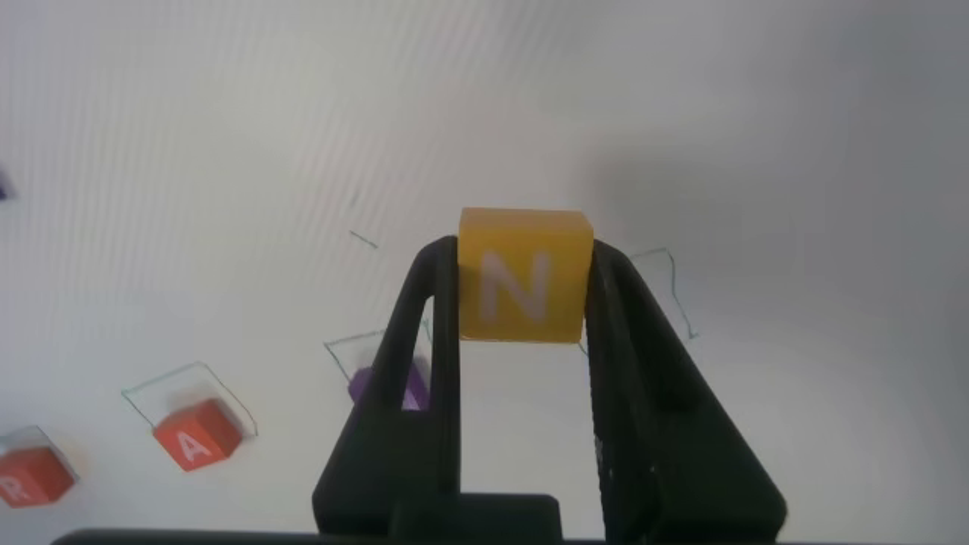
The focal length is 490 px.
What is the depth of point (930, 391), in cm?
21.6
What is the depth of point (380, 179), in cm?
19.7
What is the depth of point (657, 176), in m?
0.19
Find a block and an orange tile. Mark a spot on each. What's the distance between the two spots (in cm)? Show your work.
Block: at (523, 247), depth ≈ 11.4 cm
Orange tile: at (35, 476), depth ≈ 27.1 cm
Offset across the image ≈ 28.3 cm
Depth offset = 27.1 − 11.4 = 15.7 cm
Distance = √(offset across the image² + depth offset²) = √(28.3² + 15.7²) = 32.4 cm
